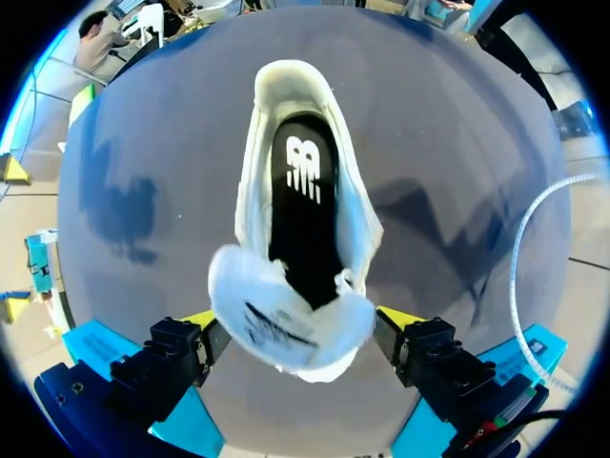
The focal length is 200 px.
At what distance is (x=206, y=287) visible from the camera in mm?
228

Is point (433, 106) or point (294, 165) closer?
point (294, 165)

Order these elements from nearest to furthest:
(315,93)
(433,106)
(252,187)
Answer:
(315,93)
(252,187)
(433,106)

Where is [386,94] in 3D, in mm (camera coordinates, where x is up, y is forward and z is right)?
(174, 194, 104)

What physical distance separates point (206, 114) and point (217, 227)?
15.4 centimetres

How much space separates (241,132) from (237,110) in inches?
1.37

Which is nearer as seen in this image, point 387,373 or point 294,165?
point 294,165

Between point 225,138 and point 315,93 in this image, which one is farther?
point 225,138

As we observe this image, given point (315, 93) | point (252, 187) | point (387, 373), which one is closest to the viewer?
point (315, 93)

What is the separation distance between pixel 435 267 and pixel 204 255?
0.282 m

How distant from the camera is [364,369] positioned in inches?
8.68

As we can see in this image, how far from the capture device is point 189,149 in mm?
218

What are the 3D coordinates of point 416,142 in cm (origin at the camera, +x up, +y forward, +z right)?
(10.8, 19.6, 13.5)

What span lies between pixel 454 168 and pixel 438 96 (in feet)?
0.360

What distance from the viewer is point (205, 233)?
223 mm

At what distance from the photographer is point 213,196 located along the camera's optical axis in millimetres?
219

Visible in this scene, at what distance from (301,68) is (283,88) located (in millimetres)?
20

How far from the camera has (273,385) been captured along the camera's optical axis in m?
0.233

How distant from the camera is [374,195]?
20.5cm

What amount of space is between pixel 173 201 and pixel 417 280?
32.2cm

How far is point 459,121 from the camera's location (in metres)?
0.186

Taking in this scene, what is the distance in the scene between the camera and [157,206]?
22.7 cm

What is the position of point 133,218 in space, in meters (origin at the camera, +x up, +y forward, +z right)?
(0.023, 0.233, -0.266)
